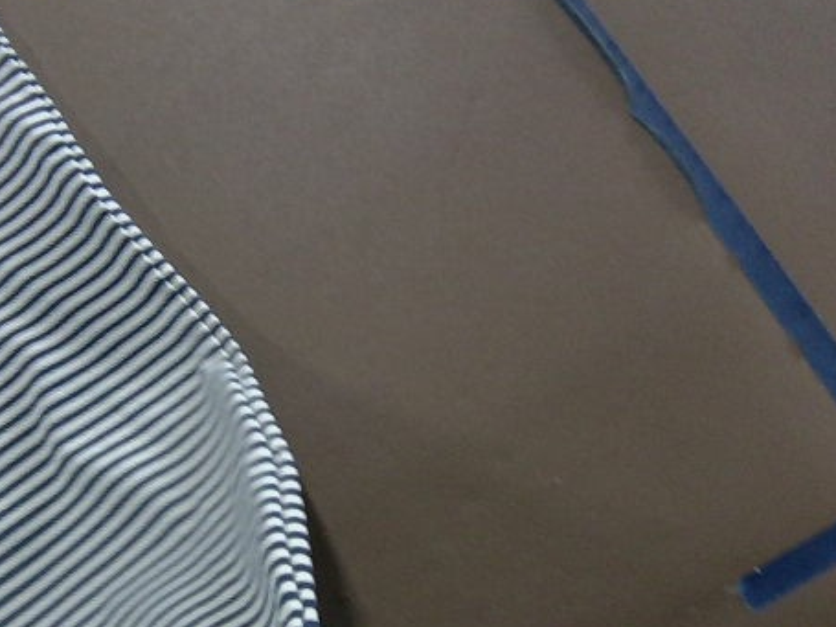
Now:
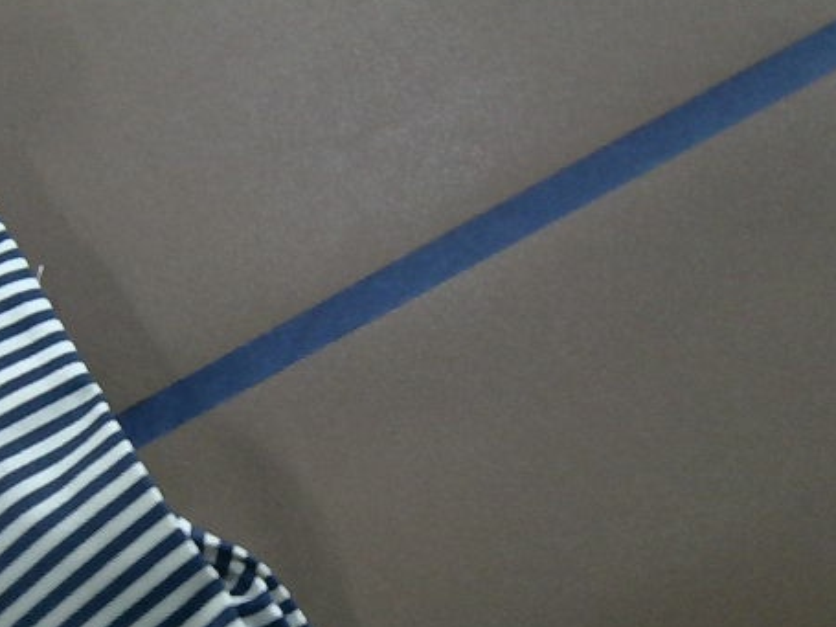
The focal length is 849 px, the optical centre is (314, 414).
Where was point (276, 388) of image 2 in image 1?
out of view
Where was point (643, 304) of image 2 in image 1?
out of view
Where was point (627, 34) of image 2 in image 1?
out of view
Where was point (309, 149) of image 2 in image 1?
out of view
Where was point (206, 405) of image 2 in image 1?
out of view
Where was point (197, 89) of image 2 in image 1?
out of view
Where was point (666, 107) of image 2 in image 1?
out of view
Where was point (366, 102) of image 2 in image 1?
out of view
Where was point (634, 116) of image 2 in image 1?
out of view
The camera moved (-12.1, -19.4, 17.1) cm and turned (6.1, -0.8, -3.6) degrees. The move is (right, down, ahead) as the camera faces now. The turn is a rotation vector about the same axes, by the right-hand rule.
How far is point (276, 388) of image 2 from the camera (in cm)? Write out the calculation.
In image 1: out of view, so can't triangulate
Depth ≈ 19.1 cm
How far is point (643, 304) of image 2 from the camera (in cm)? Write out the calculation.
In image 1: out of view, so can't triangulate
Depth ≈ 18.0 cm
